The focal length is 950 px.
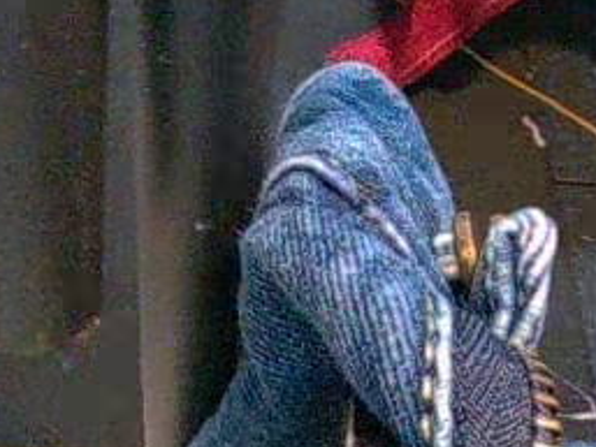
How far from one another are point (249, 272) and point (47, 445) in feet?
2.899

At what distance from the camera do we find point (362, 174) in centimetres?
9.9

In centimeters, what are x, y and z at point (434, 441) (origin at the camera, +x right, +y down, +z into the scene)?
(1.1, 1.7, 7.5)

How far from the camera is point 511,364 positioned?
8.1cm

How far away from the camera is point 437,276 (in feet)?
0.298

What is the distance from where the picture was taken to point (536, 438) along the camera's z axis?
0.076 metres

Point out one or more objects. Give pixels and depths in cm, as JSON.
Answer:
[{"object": "denim", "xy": [349, 228], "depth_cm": 9.2}]

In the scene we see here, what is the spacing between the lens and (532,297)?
0.298ft

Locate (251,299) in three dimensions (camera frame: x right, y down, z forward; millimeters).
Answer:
(-5, 8, 101)

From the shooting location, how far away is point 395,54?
135.2 centimetres

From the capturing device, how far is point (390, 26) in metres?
1.393

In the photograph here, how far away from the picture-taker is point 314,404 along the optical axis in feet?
0.332

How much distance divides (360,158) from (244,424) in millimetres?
33
